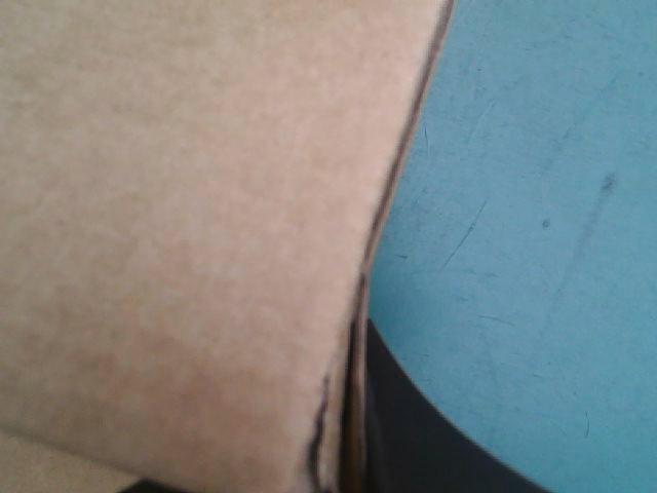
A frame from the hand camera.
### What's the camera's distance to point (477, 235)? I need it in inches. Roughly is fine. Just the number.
10

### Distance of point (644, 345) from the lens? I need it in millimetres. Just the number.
244

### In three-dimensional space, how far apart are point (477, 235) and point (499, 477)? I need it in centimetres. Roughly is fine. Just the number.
20

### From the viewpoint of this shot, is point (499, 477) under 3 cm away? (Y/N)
N.

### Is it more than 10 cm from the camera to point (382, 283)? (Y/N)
Y.

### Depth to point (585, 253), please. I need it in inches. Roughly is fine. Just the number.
10

